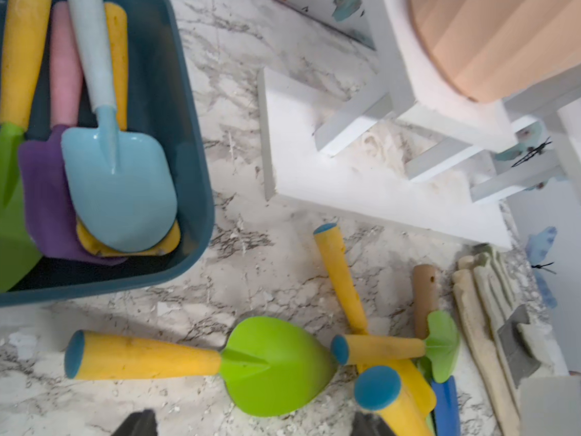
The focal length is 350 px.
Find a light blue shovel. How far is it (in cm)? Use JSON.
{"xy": [123, 193], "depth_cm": 24.2}
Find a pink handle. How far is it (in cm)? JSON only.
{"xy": [65, 62], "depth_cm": 25.4}
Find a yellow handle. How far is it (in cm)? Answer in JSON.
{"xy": [27, 8], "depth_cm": 23.7}
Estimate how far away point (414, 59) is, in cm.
23.5
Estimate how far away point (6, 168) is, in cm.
22.4
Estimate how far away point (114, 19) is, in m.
0.275
